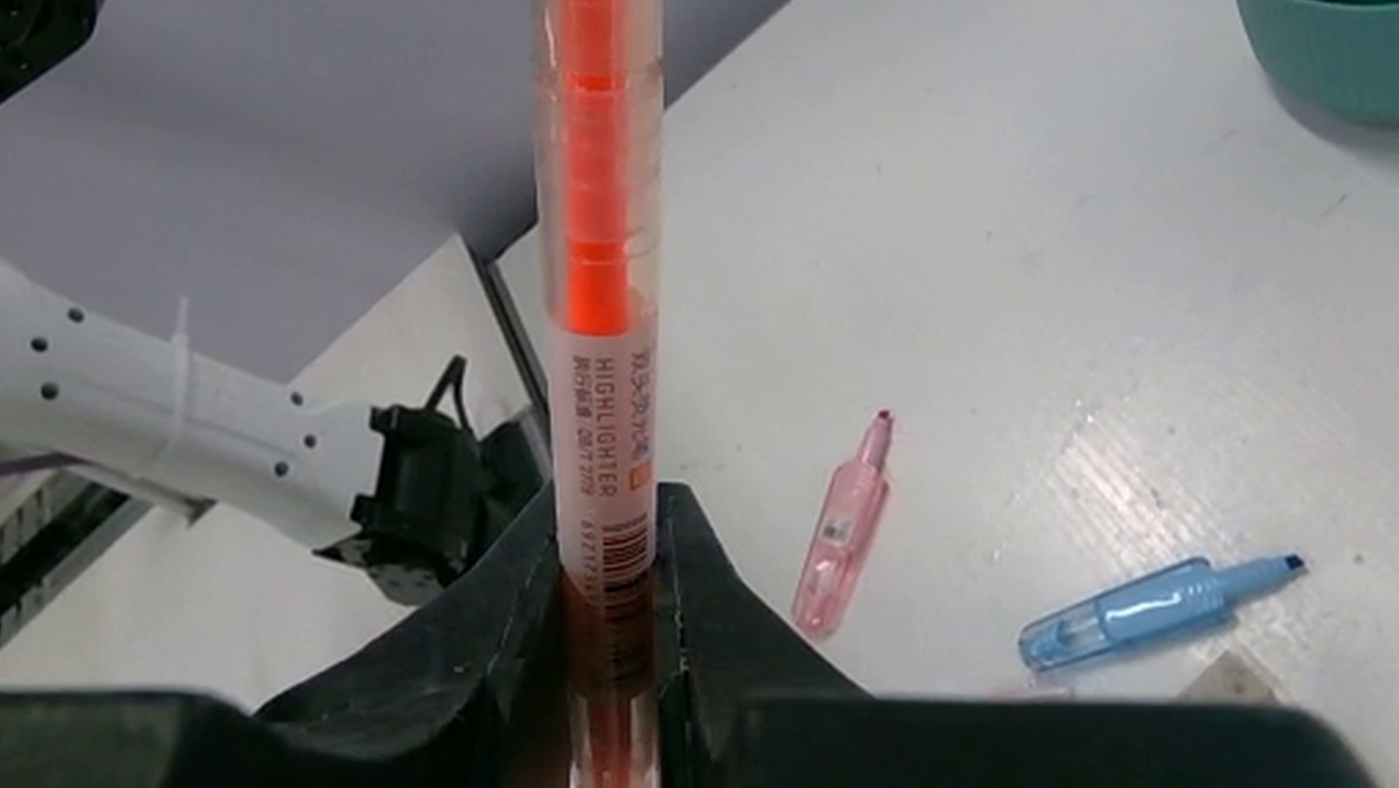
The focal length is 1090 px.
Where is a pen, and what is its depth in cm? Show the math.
Location: (1191, 596)
Opposite edges: (1021, 648), (1303, 563)
Span in the image = sqrt((1303 - 1021)^2 + (648 - 563)^2) = 295 px
Real span: about 11.3 cm
Depth = focal length * real span / span in the image = 1090 * 11.3 / 295 = 41.8 cm
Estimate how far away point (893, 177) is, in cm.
62.1
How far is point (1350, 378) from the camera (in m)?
0.439
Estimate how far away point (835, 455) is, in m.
0.561
